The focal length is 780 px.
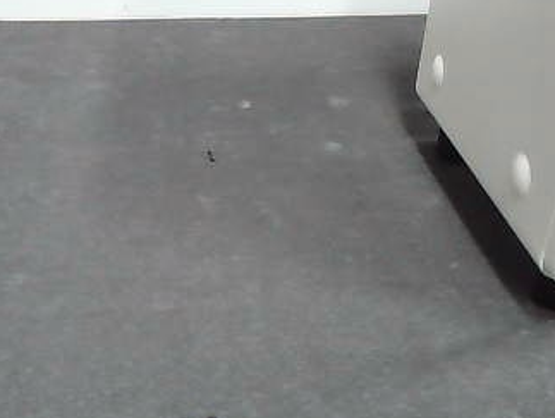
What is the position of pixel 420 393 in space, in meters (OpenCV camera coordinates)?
(0.055, 0.071, 0.304)

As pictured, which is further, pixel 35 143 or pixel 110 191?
pixel 35 143

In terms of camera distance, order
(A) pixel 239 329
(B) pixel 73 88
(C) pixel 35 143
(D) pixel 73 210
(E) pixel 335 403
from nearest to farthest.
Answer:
1. (E) pixel 335 403
2. (A) pixel 239 329
3. (D) pixel 73 210
4. (C) pixel 35 143
5. (B) pixel 73 88

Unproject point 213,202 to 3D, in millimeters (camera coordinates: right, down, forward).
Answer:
(-35, -4, 429)

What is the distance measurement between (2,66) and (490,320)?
0.429m

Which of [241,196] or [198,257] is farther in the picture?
[241,196]

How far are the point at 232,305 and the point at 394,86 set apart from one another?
29.2cm

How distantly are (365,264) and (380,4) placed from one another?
1.390 ft

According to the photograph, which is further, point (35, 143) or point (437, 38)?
point (35, 143)

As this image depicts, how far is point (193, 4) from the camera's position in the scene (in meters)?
0.718

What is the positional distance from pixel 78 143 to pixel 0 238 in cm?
11.7

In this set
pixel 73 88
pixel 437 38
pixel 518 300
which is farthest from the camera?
pixel 73 88

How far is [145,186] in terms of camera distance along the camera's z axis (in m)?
0.440

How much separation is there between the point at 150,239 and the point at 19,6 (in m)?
0.400

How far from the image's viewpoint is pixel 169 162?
18.39 inches

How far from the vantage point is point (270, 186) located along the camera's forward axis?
0.446 metres

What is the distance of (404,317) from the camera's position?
0.346 meters

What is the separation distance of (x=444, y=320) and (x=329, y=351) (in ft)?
0.183

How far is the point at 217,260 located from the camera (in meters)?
0.378

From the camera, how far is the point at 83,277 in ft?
1.181

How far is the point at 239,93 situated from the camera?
0.568 m

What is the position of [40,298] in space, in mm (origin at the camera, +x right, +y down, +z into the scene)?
(-107, 40, 344)

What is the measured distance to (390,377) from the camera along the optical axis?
31.1cm
